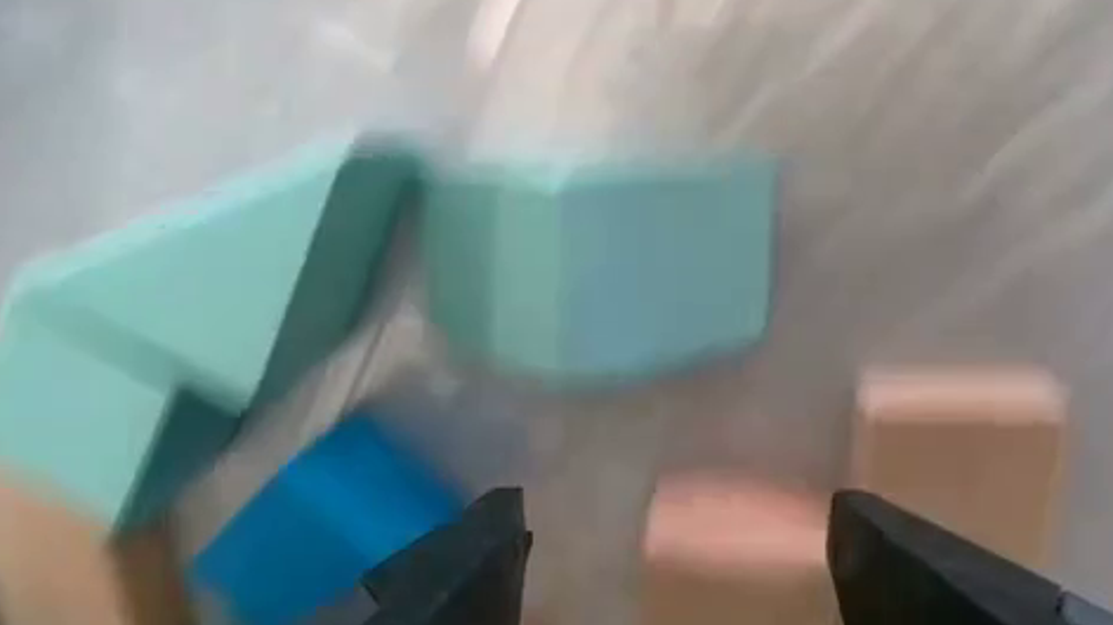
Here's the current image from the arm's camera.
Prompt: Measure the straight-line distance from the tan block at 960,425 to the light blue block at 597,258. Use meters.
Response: 0.061 meters

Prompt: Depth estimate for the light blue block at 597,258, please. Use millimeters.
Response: 107 millimeters

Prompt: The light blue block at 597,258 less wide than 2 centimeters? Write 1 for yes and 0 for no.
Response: 0

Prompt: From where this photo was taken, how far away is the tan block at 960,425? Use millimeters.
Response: 115 millimeters

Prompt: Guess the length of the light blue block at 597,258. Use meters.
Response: 0.057 meters

